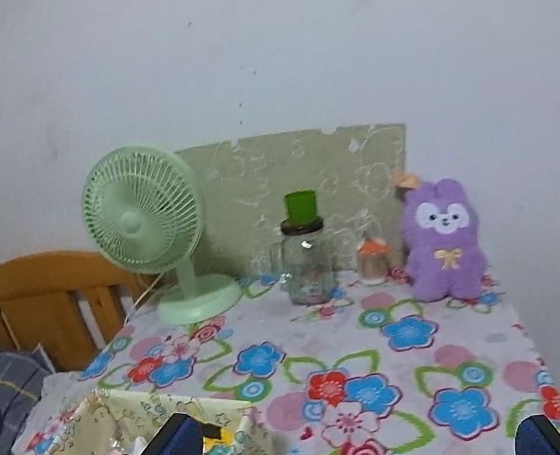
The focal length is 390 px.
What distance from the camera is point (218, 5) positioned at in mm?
661

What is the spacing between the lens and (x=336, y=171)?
71.7cm

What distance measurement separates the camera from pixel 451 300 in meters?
0.579

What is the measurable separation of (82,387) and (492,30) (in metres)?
0.927

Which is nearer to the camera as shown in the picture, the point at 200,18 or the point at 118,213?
the point at 118,213

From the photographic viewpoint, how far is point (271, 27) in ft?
2.160

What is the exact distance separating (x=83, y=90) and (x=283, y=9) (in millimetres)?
472

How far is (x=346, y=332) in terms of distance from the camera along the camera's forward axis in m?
0.547

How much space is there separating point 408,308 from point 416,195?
0.203 meters

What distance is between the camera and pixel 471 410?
1.137 feet

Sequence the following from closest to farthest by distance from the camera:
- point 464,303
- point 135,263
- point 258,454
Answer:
point 258,454 → point 464,303 → point 135,263

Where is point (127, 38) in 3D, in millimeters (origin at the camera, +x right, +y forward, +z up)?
(-341, 715, 417)

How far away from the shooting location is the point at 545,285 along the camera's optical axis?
67.3 centimetres

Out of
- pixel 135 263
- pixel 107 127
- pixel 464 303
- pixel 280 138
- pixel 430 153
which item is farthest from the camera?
pixel 107 127

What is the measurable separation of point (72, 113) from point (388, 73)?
27.30 inches

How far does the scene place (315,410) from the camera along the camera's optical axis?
404mm

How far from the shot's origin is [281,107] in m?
0.703

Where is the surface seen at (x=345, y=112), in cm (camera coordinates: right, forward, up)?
(11.1, 68.0, 21.4)

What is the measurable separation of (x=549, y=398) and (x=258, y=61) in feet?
2.335

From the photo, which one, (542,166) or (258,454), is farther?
(542,166)

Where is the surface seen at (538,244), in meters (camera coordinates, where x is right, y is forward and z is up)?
(0.518, 0.655, -0.014)

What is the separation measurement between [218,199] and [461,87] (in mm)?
513
